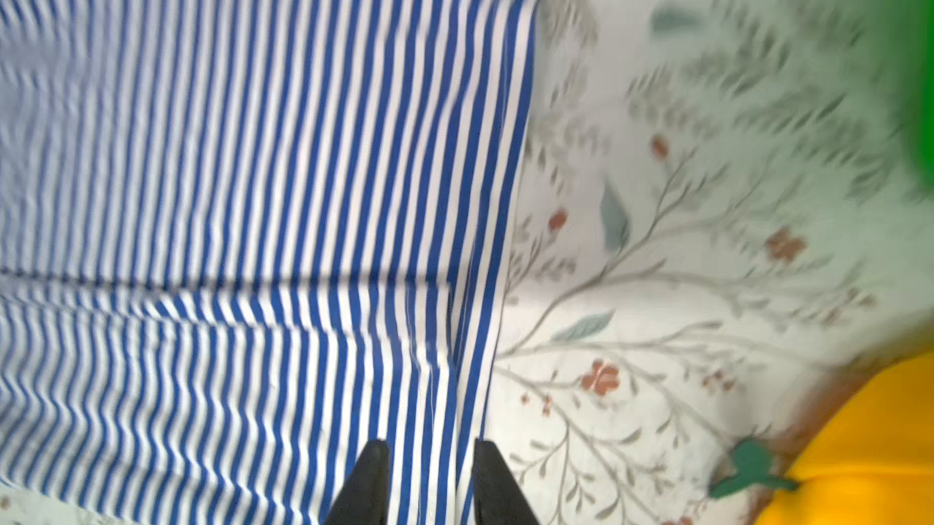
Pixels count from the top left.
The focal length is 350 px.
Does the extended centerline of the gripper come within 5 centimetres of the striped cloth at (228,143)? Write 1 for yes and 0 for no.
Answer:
0
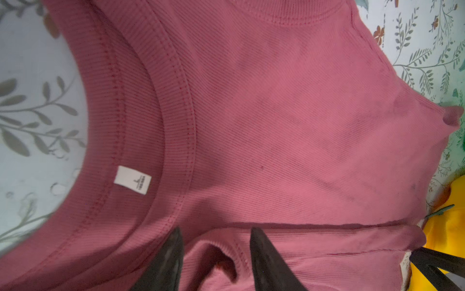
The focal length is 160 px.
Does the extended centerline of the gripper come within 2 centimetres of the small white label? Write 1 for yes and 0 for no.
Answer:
0
